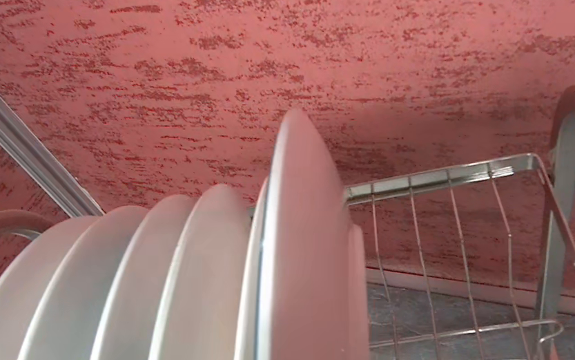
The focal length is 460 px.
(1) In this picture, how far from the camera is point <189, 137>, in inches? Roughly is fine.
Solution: roughly 24 inches
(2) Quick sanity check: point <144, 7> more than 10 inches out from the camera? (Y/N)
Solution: Y
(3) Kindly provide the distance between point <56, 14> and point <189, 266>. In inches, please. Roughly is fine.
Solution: roughly 19 inches
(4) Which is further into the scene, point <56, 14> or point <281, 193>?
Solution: point <56, 14>
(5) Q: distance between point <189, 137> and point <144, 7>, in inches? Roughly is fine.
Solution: roughly 6 inches
